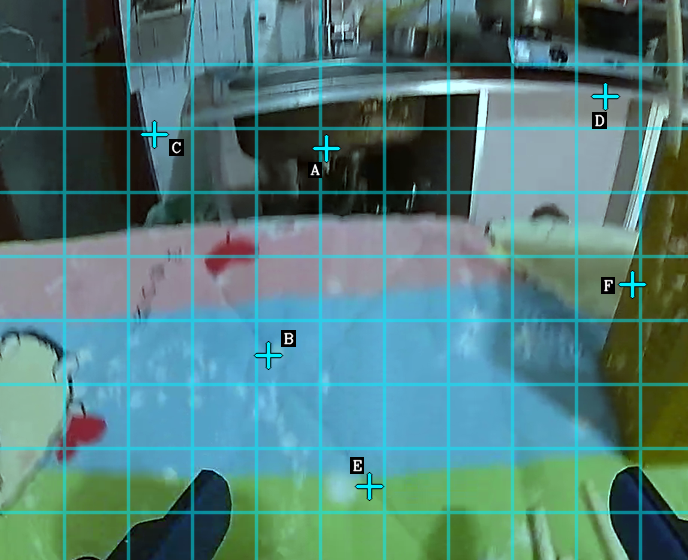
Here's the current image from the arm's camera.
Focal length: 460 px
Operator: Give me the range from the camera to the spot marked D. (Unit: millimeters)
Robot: 1043
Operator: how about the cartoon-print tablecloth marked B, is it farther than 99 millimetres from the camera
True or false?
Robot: True.
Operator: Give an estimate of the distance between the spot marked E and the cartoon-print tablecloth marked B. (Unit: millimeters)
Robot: 92
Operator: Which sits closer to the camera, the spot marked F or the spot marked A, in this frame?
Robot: spot marked F
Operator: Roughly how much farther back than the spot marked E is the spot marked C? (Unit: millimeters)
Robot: 1140
